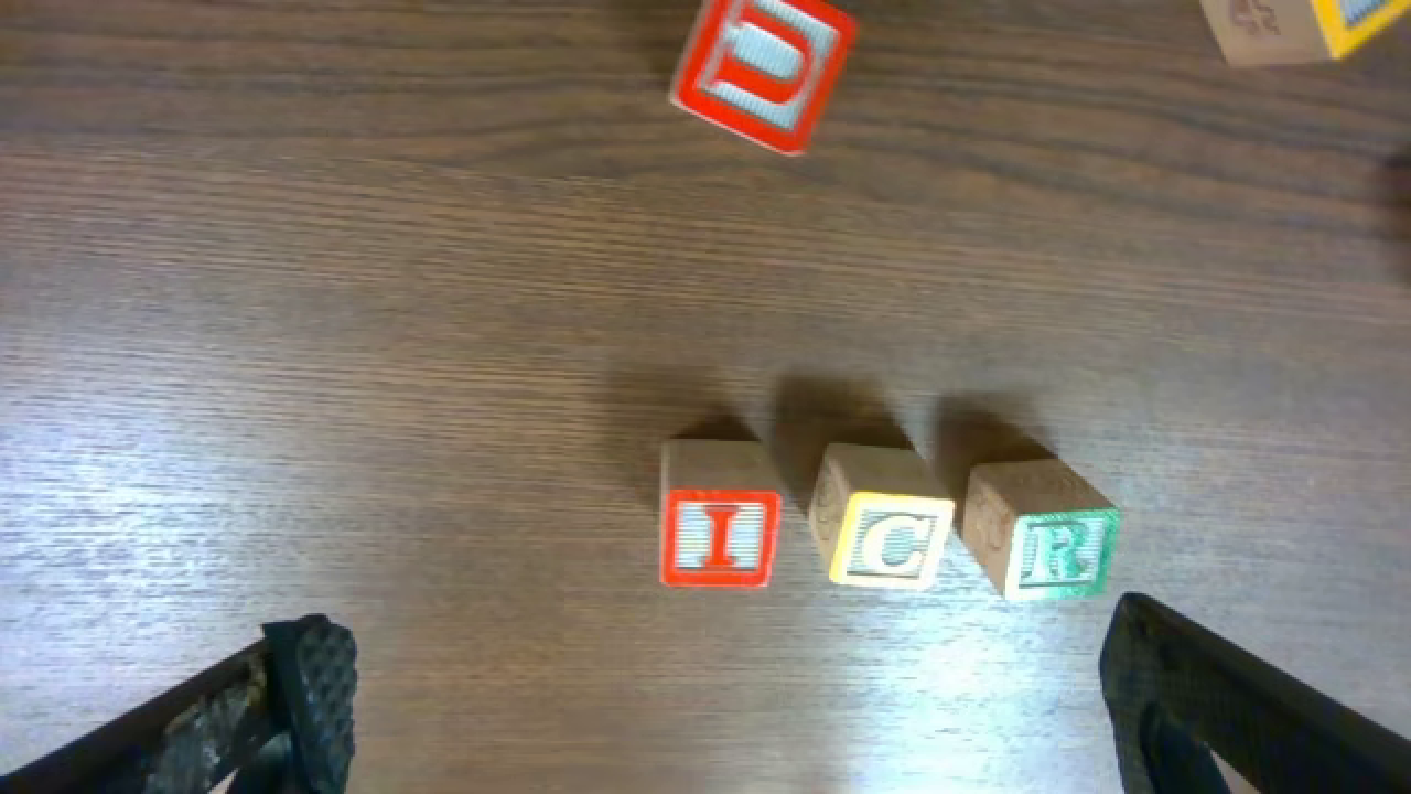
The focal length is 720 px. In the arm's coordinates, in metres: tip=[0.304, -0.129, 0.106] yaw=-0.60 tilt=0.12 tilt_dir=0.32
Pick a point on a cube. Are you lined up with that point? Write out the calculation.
Cube: at (722, 488)
Where the gripper would land: (673, 371)
Error right in the image ≈ 0.012 m
Error up in the image ≈ -0.023 m
Image right, in the arm's axes = (cos(yaw), sin(yaw)) = (cos(-0.60), sin(-0.60)) = (0.825, -0.565)
Image up, in the arm's axes = (-sin(yaw), cos(yaw)) = (0.565, 0.825)
Move = error right × image right + error up × image up = 0.012 × (0.825, -0.565) + (-0.023) × (0.565, 0.825) = (-0.003, -0.026) m
Target = tip + move = (0.304, -0.129) + (-0.003, -0.026) = (0.301, -0.155) m
Distance to move = √((-0.003)² + (-0.026)²) = 0.026 m
Lined up (within 0.02 m)? 0.026 ≥ 0.02, so no
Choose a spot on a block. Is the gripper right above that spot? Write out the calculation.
Block: at (885, 508)
Where the gripper would land: (673, 371)
Error right in the image ≈ 0.056 m
Error up in the image ≈ -0.030 m
Image right, in the arm's axes = (cos(yaw), sin(yaw)) = (cos(-0.60), sin(-0.60)) = (0.825, -0.565)
Image up, in the arm's axes = (-sin(yaw), cos(yaw)) = (0.565, 0.825)
Move = error right × image right + error up × image up = 0.056 × (0.825, -0.565) + (-0.030) × (0.565, 0.825) = (0.029, -0.056) m
Target = tip + move = (0.304, -0.129) + (0.029, -0.056) = (0.333, -0.185) m
Distance to move = √(0.029² + (-0.056)²) = 0.063 m
Lined up (within 0.02 m)? 0.063 ≥ 0.02, so no
